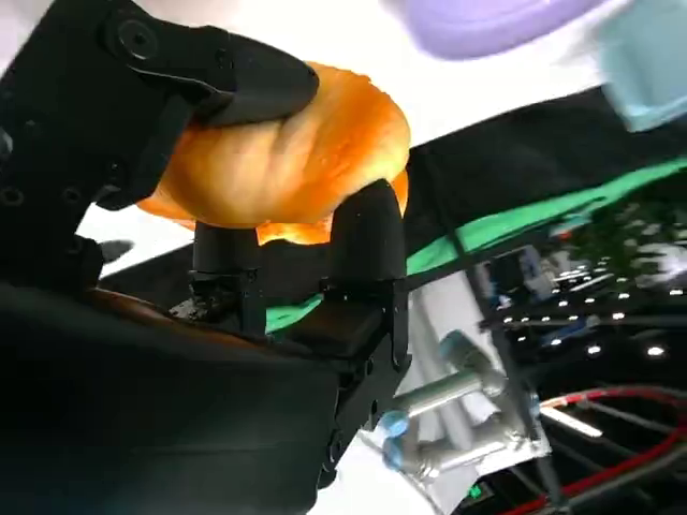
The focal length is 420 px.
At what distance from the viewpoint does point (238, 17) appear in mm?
208

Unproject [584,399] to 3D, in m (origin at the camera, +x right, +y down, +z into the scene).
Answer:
(2.714, 1.561, 4.700)

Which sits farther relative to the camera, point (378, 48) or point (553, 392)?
point (553, 392)

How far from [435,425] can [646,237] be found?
10.873 ft

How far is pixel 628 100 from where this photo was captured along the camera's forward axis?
359 mm

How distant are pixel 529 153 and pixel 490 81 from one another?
515 millimetres

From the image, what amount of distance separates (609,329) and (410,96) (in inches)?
210.17

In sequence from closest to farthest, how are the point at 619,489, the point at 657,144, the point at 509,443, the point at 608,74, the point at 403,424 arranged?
the point at 608,74 < the point at 657,144 < the point at 403,424 < the point at 509,443 < the point at 619,489

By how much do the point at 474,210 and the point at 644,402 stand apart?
15.836 ft

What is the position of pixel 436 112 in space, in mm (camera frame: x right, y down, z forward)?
(93, -151, 422)

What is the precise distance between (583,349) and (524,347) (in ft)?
2.100

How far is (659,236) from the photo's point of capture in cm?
380.6

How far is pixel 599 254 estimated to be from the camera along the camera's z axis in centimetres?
416.5

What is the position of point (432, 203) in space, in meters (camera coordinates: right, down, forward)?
(0.176, -0.116, 0.840)

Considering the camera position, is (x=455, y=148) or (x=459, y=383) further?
(x=459, y=383)

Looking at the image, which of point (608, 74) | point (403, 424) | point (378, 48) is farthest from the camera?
point (403, 424)

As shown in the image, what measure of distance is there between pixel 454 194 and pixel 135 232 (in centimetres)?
61.3

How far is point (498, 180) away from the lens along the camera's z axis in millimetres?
844

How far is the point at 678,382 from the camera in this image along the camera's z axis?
4272mm

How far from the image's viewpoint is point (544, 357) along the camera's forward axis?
501.2cm

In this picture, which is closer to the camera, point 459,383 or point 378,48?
point 378,48

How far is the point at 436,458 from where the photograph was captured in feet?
5.748

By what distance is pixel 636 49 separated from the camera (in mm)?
349
